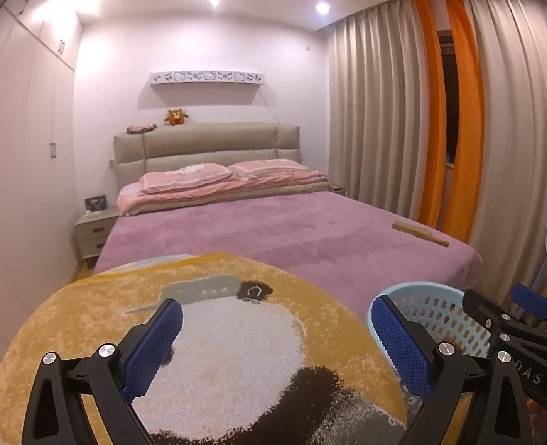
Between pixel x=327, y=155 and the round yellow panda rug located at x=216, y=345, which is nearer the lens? round yellow panda rug located at x=216, y=345
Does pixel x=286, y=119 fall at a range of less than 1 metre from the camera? no
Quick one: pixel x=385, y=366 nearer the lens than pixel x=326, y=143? yes
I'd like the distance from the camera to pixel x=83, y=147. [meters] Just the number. 1.64
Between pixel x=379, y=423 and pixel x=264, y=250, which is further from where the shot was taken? pixel x=264, y=250
